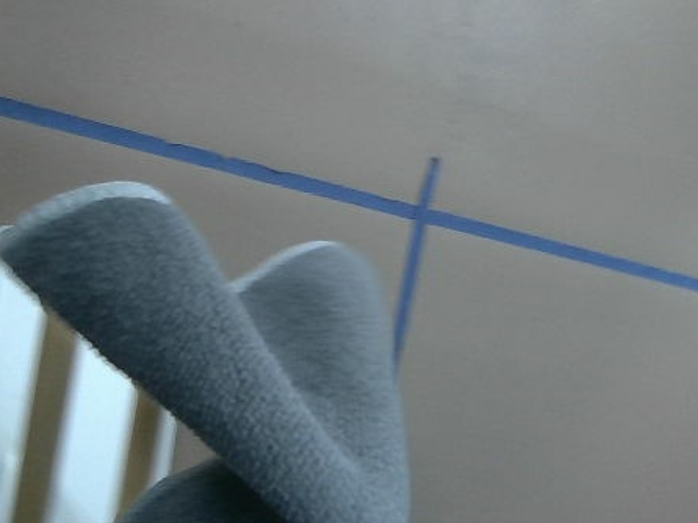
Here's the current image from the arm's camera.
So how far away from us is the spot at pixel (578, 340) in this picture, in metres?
0.525
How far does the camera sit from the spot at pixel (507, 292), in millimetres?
500
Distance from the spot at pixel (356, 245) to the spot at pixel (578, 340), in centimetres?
18.5
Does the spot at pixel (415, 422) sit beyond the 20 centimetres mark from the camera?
yes
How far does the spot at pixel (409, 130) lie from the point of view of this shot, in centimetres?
46.7
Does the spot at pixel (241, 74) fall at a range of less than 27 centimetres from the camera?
no
